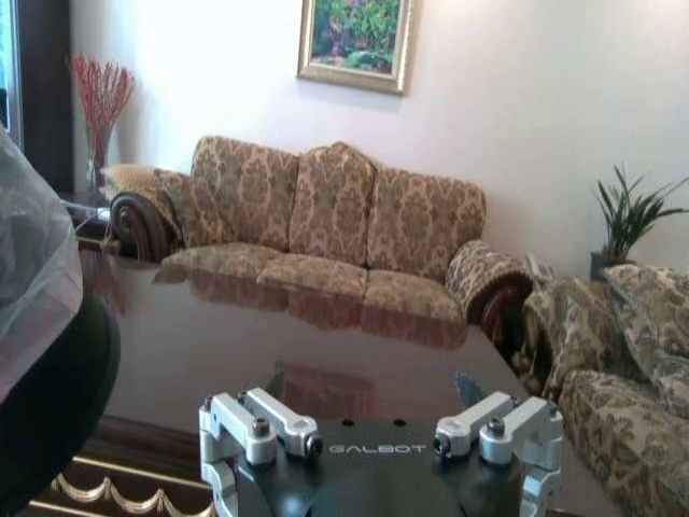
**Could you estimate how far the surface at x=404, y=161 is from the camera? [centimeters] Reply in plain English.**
Roughly 262 cm from the viewpoint.

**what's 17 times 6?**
17 times 6 is 102.

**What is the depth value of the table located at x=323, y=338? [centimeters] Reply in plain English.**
I'd say 111 cm.

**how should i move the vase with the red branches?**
hold the vase upright with a gentle, steady grip and keep the thin branches from snagging on anything.

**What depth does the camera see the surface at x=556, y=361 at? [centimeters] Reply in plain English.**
144 cm from the camera.

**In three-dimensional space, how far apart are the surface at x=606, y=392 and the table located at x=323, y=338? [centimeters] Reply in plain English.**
Best guess: 100 cm.

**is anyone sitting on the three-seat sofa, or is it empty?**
it's empty

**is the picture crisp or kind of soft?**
a bit soft and grainy

